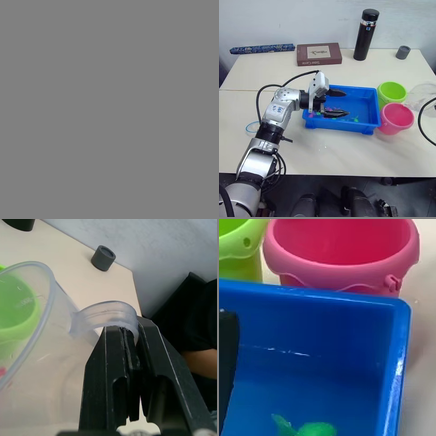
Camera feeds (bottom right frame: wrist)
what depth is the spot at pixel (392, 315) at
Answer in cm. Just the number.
27.2
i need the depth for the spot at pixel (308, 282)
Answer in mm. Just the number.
285
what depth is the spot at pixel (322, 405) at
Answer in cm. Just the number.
29.1
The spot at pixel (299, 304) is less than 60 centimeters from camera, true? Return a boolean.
true
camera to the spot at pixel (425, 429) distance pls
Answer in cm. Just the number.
28.0
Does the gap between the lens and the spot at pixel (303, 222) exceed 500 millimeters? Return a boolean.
false
